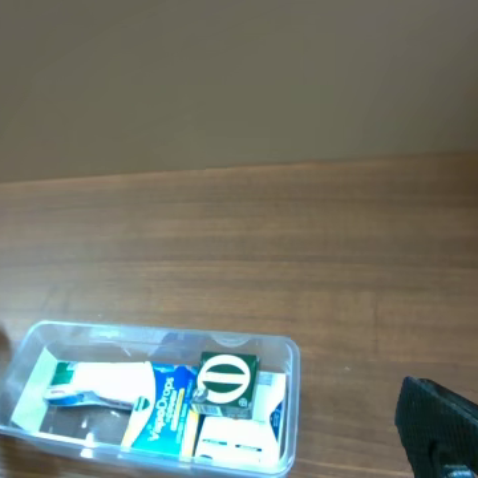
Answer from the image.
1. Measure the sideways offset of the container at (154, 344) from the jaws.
left 57 mm
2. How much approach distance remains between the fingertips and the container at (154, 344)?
330 mm
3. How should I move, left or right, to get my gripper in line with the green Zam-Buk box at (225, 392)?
right
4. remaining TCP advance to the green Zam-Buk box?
261 mm
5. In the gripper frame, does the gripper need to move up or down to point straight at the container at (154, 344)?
down
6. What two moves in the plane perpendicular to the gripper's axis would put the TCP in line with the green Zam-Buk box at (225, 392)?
right 22 mm / down 254 mm
